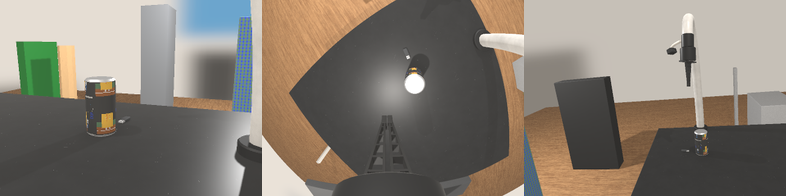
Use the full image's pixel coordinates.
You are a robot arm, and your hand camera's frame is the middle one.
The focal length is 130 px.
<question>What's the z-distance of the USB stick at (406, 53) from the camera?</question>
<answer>18.8 in</answer>
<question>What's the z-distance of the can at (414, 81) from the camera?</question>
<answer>15.8 in</answer>
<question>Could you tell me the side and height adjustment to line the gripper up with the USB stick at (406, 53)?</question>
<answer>2.9 in right and 3.3 in up</answer>
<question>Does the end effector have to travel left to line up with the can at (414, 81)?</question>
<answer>no</answer>
